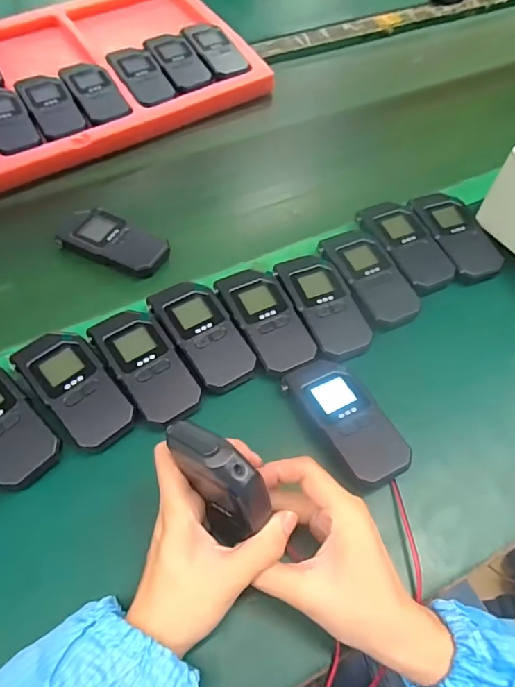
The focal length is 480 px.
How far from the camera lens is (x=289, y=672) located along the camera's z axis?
0.319m

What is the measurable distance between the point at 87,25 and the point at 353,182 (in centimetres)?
69.0

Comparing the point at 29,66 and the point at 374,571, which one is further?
the point at 29,66

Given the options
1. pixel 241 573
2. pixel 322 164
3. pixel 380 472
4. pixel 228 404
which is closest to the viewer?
pixel 241 573

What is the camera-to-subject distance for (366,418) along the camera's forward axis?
39.1cm

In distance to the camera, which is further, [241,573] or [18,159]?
[18,159]

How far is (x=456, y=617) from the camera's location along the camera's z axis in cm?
30.9

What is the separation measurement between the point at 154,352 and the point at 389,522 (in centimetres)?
24.1

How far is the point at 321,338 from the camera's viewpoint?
0.438 m

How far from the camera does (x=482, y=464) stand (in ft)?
1.296

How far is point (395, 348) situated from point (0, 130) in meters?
0.520

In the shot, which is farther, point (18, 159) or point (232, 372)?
point (18, 159)

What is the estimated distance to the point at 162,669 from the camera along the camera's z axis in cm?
26.9

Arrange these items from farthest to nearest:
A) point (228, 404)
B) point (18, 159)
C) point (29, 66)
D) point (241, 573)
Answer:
point (29, 66)
point (18, 159)
point (228, 404)
point (241, 573)

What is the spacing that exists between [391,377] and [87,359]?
26.9cm

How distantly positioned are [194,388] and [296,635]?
20.0 cm

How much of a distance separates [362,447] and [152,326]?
21.2cm

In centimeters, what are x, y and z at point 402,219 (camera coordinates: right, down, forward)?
(15.9, -13.5, 52.0)

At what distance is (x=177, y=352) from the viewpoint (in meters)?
0.423

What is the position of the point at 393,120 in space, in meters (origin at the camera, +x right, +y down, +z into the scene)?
(0.304, -0.497, 1.059)

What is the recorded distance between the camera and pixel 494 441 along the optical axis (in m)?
0.412

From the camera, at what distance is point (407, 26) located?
78.2 centimetres

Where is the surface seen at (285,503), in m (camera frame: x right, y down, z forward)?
(0.019, 0.110, 0.327)
